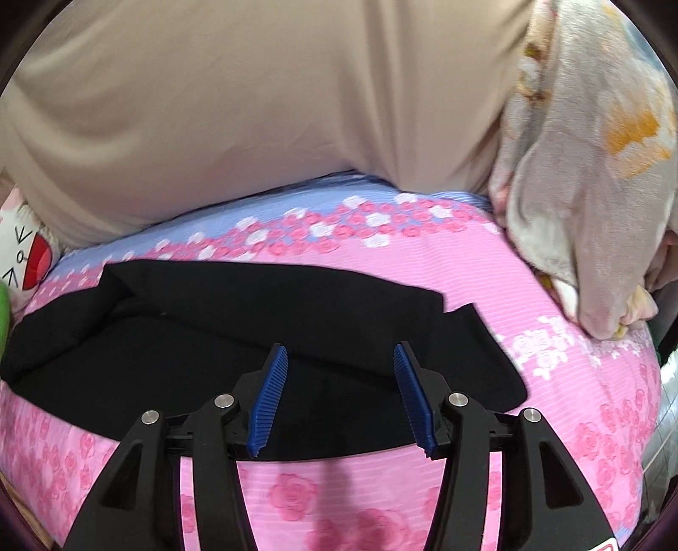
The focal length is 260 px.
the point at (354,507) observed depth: 13.7 cm
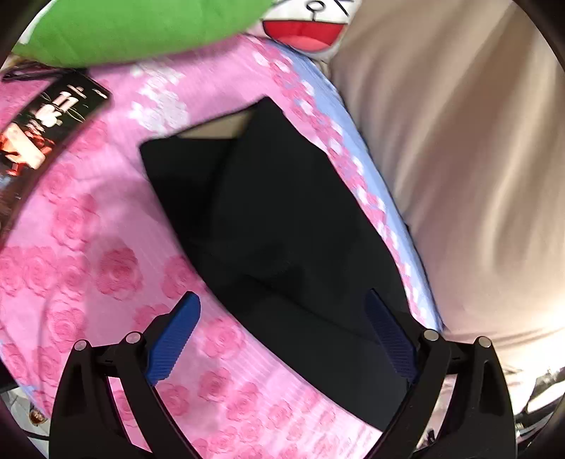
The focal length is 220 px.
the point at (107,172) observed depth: 12.0 cm
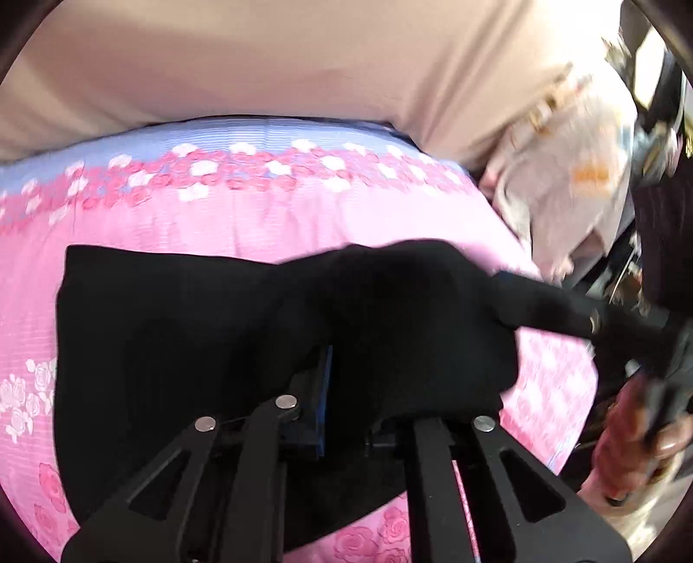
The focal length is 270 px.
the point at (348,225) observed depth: 34.1 cm
